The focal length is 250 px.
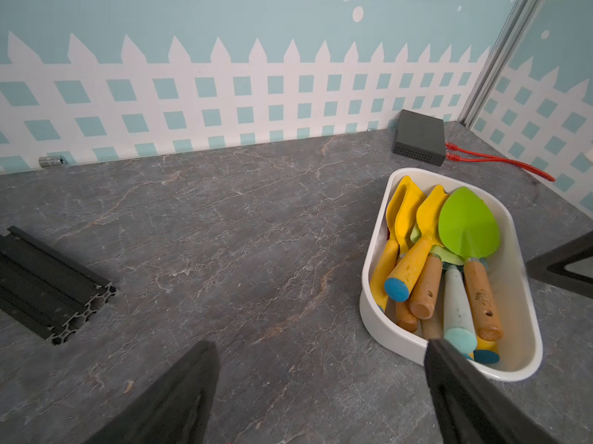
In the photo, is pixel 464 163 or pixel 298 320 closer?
pixel 298 320

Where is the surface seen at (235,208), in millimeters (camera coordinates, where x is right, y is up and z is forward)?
(-88, 20, 377)

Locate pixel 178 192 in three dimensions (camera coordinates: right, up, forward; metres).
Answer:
(-0.175, 0.042, 0.392)

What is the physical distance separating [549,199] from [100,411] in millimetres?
705

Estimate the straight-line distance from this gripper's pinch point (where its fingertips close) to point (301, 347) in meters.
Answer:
0.18

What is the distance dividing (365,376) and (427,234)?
0.18 meters

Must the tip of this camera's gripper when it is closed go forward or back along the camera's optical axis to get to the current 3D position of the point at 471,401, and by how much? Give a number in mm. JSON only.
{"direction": "back", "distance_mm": 32}

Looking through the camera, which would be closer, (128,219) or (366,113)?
(128,219)

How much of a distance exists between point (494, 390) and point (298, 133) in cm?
53.4

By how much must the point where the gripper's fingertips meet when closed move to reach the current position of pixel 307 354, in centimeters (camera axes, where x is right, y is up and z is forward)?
(0.4, -7.7, 15.8)

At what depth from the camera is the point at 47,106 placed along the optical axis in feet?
1.28

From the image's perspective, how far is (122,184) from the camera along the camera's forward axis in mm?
394

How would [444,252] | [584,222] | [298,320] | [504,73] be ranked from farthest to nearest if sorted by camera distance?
1. [504,73]
2. [584,222]
3. [444,252]
4. [298,320]

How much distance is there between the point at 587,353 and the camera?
0.26 meters

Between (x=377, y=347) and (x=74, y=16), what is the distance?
1.726ft

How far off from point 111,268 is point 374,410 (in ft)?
1.02

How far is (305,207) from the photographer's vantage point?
0.39 meters

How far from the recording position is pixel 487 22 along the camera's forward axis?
0.50 m

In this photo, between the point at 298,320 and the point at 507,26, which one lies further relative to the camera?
the point at 507,26

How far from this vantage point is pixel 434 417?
221mm

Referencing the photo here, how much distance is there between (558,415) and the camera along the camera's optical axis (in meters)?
0.22

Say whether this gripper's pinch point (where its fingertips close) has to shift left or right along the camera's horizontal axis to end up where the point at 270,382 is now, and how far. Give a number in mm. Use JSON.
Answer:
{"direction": "left", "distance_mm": 31}

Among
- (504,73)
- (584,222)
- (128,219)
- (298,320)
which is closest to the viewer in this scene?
(298,320)

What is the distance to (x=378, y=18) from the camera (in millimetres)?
437

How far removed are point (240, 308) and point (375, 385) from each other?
0.506 ft

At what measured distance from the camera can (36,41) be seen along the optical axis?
34.2 cm

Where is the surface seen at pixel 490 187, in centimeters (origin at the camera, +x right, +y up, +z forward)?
(38.0, 6.3, 45.2)
